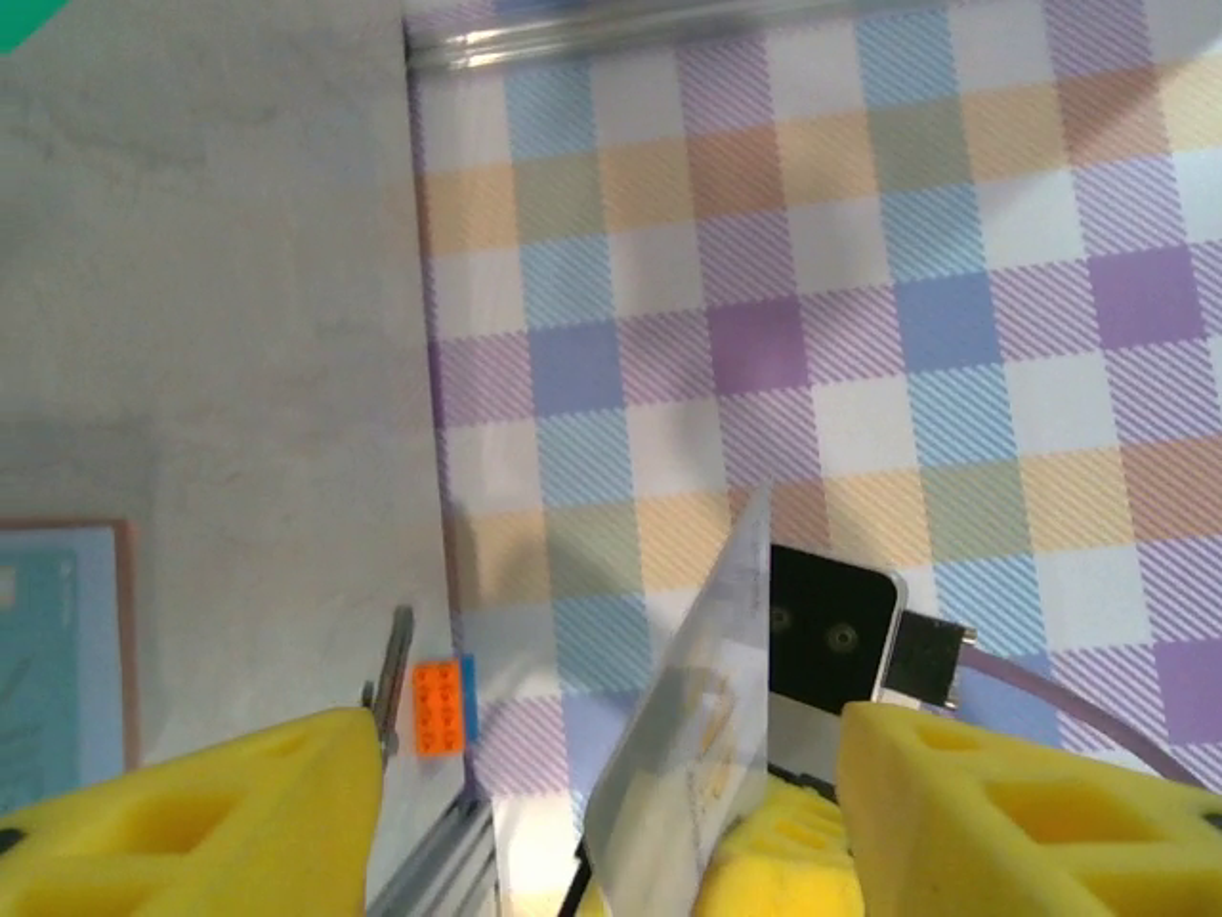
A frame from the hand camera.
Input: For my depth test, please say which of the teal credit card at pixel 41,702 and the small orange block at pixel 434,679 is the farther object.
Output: The small orange block is more distant.
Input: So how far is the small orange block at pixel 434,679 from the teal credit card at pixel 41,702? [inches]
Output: My estimate is 13 in.
